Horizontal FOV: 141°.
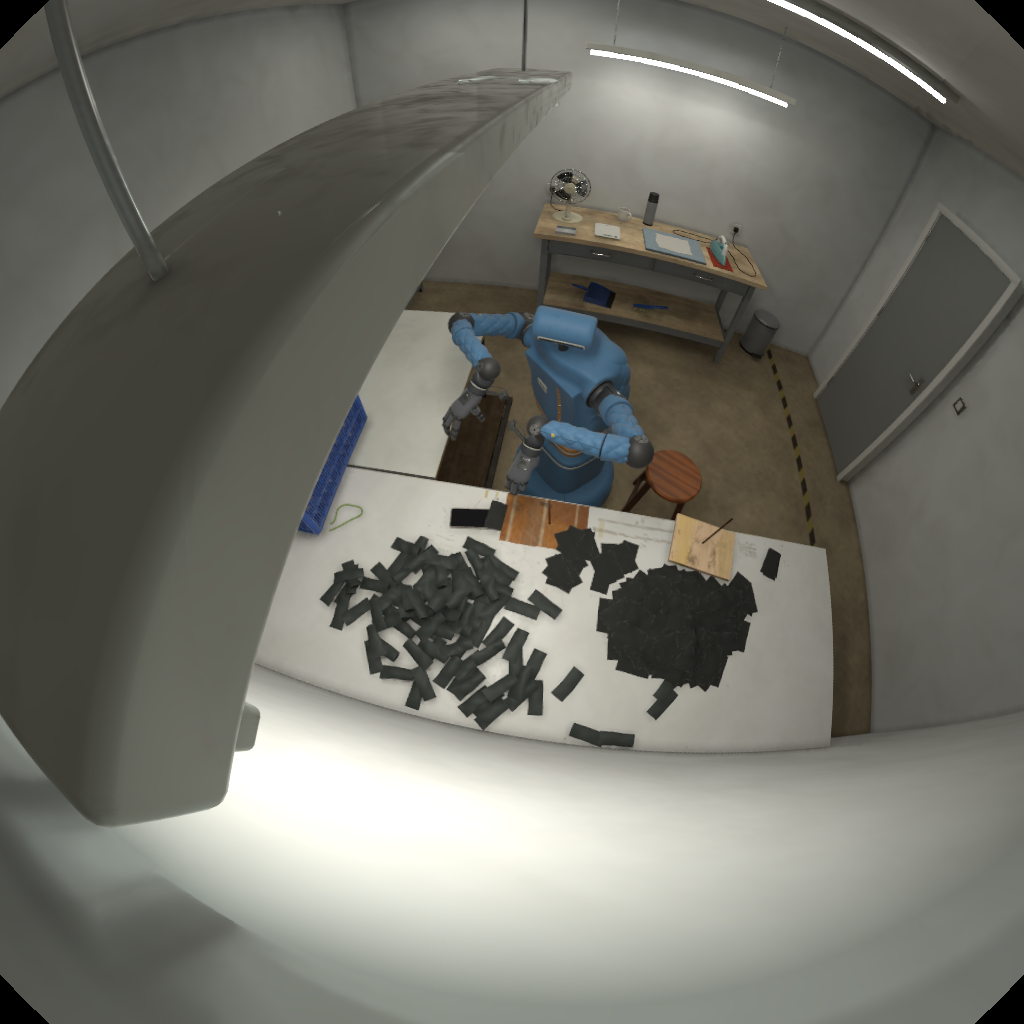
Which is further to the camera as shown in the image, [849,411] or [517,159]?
[849,411]

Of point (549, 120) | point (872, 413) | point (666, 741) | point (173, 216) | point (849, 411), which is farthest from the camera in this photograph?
point (849, 411)

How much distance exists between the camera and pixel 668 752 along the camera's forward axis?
112.8 cm

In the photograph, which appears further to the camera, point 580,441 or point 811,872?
point 580,441

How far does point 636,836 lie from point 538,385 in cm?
162.3

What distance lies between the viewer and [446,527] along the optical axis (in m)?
1.436

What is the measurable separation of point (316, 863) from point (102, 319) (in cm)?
23.1

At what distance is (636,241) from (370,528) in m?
2.408

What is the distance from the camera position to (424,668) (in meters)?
1.204

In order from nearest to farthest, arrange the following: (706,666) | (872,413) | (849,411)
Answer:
(706,666), (872,413), (849,411)

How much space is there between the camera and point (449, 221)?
0.432 ft

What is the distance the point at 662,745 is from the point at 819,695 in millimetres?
678

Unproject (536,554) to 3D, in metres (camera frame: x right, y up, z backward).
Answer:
(0.083, -0.144, -1.398)

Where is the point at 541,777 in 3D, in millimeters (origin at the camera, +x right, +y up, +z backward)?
(42, -380, -511)

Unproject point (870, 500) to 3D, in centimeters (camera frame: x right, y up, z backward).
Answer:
(254.1, 8.2, -217.8)

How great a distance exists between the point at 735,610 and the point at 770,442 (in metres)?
1.887

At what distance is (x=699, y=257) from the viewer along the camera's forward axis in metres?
2.182

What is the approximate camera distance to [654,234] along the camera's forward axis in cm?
228.9

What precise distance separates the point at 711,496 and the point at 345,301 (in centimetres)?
262.5

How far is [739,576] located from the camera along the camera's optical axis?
1365 mm

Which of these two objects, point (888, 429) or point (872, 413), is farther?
point (872, 413)

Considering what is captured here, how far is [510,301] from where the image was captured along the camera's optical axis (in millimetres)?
3171

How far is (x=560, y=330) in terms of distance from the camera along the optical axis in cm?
123.0
